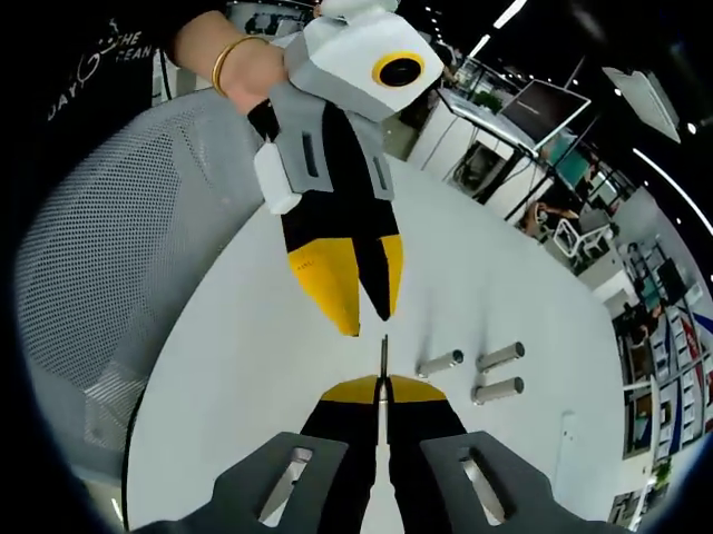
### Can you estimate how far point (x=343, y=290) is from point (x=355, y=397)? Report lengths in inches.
1.8 in or so.

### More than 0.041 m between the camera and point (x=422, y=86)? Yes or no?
Yes.

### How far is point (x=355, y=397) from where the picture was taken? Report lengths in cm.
Roughly 8.4 cm.

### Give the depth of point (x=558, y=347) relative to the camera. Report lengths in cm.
Point (x=558, y=347) sits about 33.6 cm away.

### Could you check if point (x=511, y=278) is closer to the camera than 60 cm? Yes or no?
Yes.

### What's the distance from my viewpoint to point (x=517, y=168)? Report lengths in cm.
Somewhere near 154.3 cm.

